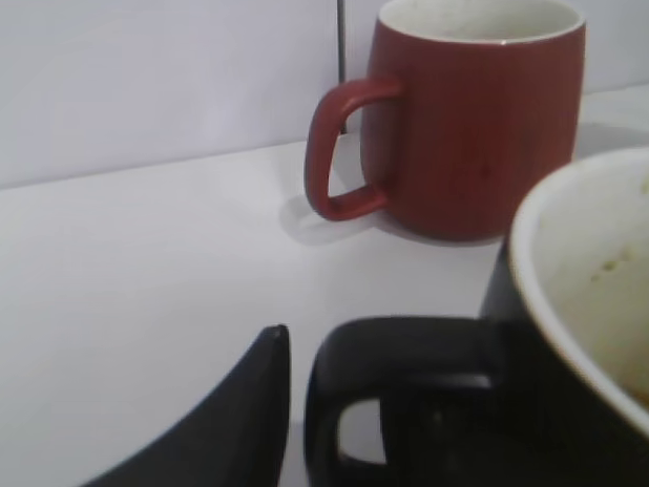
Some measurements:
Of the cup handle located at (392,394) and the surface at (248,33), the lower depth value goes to the cup handle located at (392,394).
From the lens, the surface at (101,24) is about 0.24m away.
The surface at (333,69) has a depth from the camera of 0.28m.
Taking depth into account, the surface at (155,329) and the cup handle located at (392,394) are 0.12m apart.
